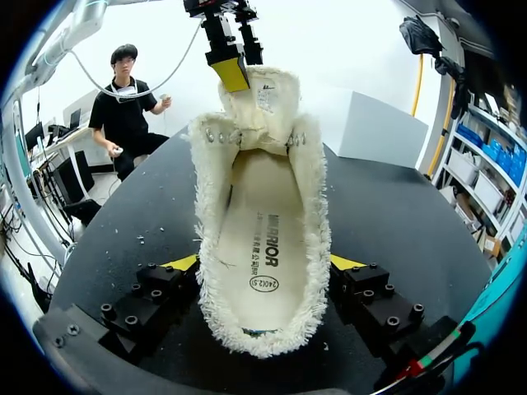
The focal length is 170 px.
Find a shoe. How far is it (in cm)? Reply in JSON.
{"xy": [258, 160], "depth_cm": 18.3}
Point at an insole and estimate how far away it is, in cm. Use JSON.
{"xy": [260, 246], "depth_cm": 11.8}
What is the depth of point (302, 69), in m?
1.161
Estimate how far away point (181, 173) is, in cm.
23.4
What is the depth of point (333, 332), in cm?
8.5
